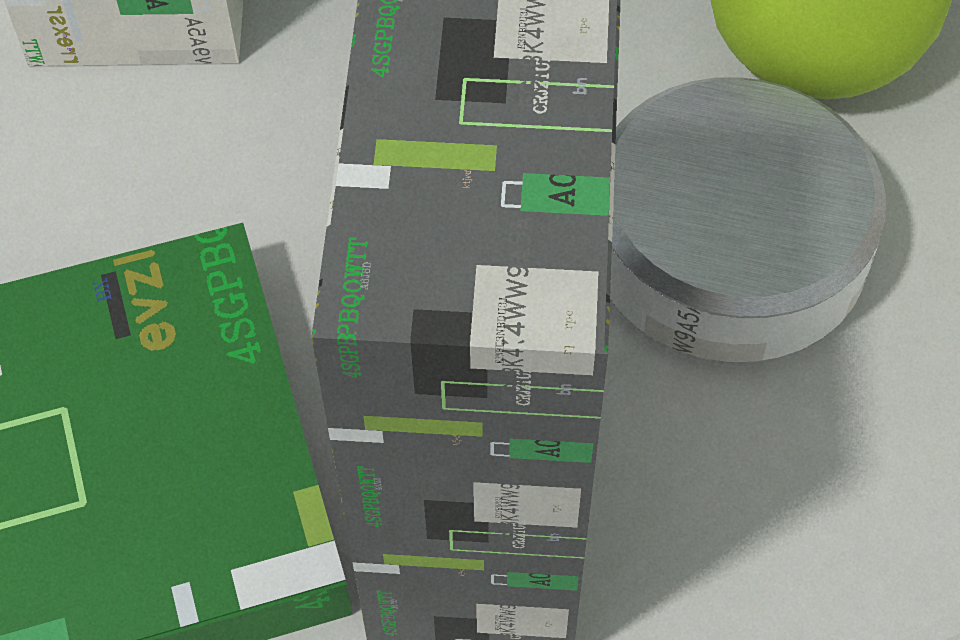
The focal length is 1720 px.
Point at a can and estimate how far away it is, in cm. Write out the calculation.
Pixel: (741, 219)
Edges: (744, 362), (754, 79)
Size in the image = √((754 − 744)² + (362 − 79)²) = 283 px
Actual size ≈ 8.7 cm
Depth = focal length × actual size / size in the image = 1720 × 8.7 / 283 = 52.9 cm
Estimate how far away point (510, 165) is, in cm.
33.9
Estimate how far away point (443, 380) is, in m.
0.33
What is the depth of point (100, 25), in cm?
55.0
